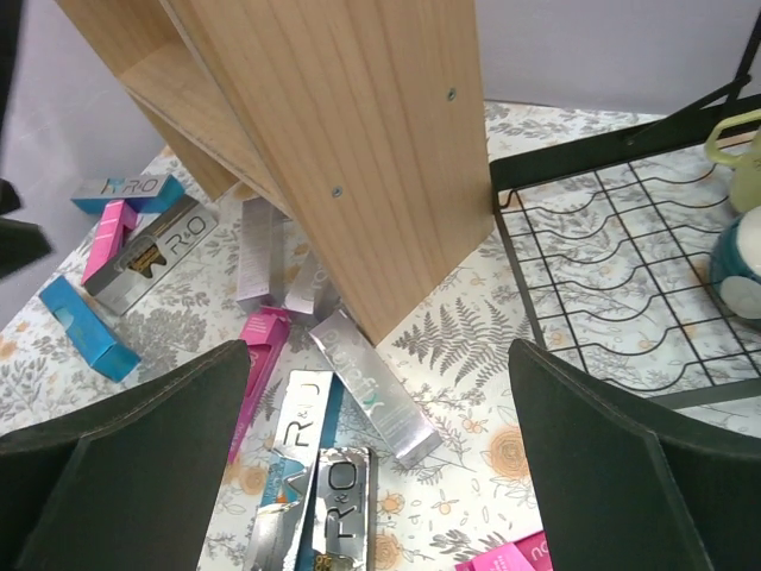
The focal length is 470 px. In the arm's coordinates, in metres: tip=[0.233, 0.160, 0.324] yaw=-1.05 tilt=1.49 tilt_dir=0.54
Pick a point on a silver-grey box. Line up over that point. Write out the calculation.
Silver-grey box: at (406, 428)
Spot straight below the gripper: (475, 516)
Gap right in the picture ≈ -0.050 m
Gap up in the picture ≈ 0.066 m
Picture right, in the arm's axes = (cos(yaw), sin(yaw)) = (cos(-1.05), sin(-1.05)) = (0.498, -0.867)
Picture up, in the arm's axes = (-sin(yaw), cos(yaw)) = (0.867, 0.498)
Move = gap right · picture right + gap up · picture up = -0.050 · (0.498, -0.867) + 0.066 · (0.867, 0.498) = (0.032, 0.076) m
Target = tip + move = (0.233, 0.160) + (0.032, 0.076) = (0.265, 0.236) m
Length of the move = √(0.032² + 0.076²) = 0.082 m
Lined up to begin with (within 0.02 m)? 0.082 ≥ 0.02, so no
